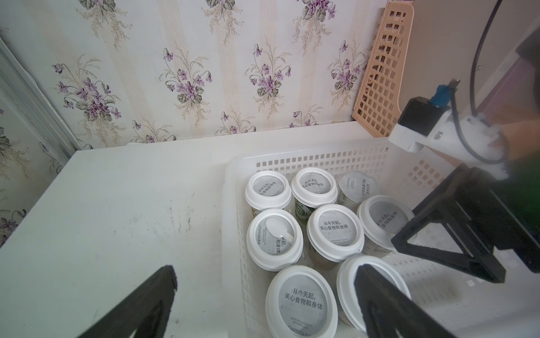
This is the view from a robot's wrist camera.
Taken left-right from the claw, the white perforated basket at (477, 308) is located 279 millimeters right.
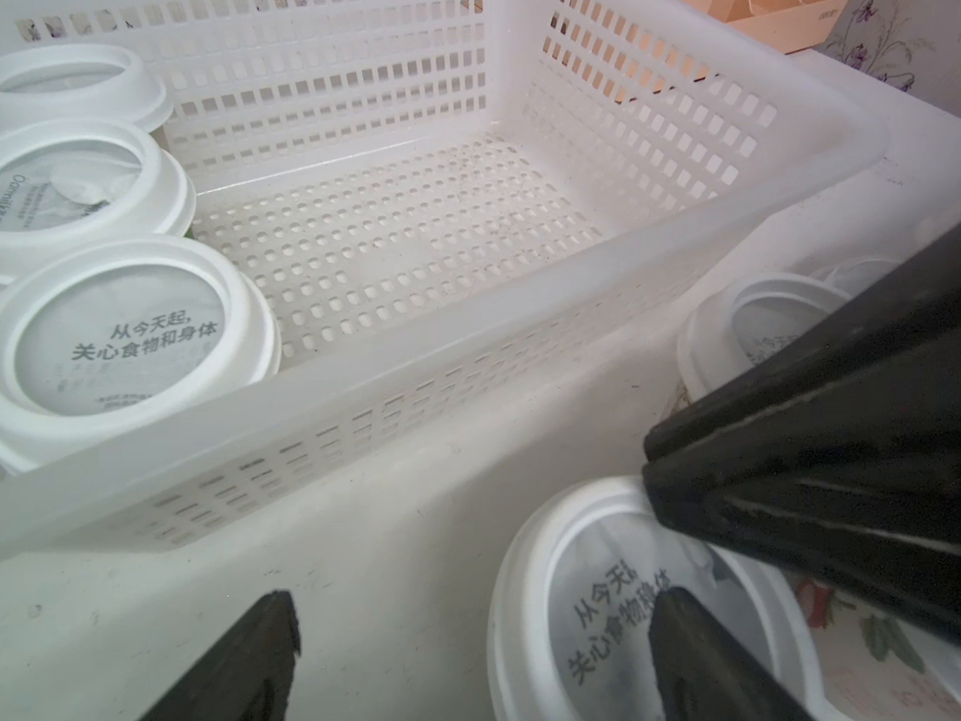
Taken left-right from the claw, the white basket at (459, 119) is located 12 millimeters left.
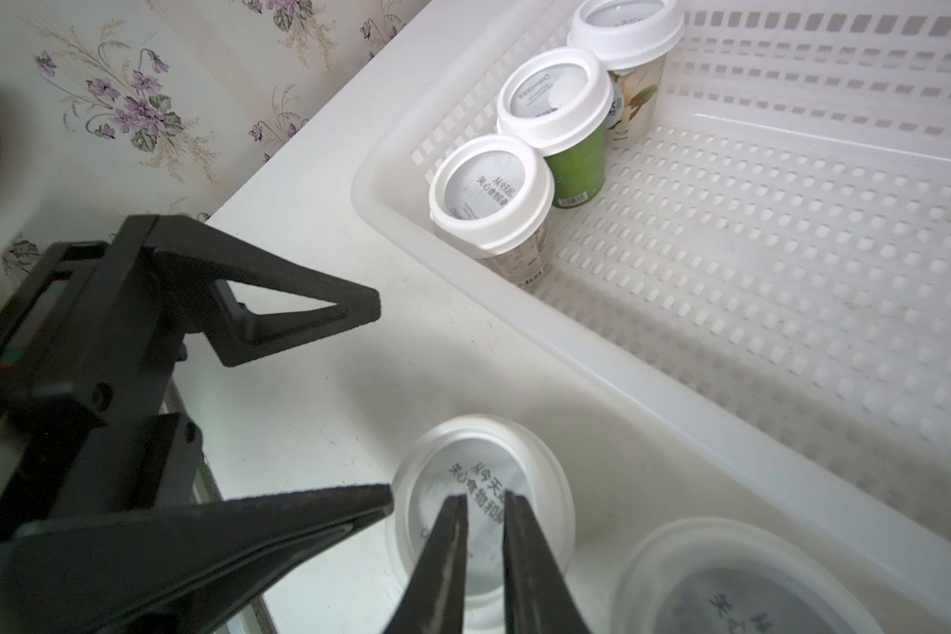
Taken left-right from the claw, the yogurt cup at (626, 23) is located 97 millimeters right.
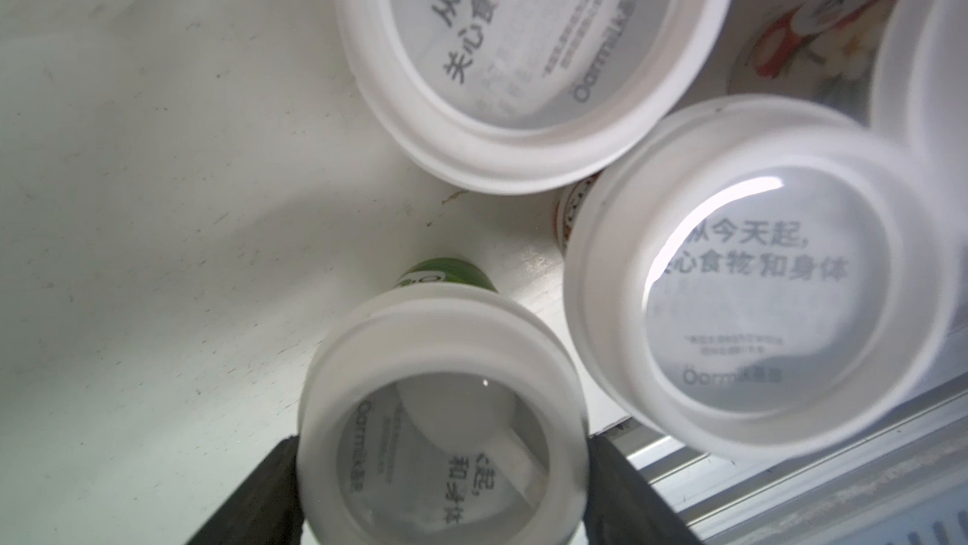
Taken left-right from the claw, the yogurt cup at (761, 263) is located 68 millimeters right.
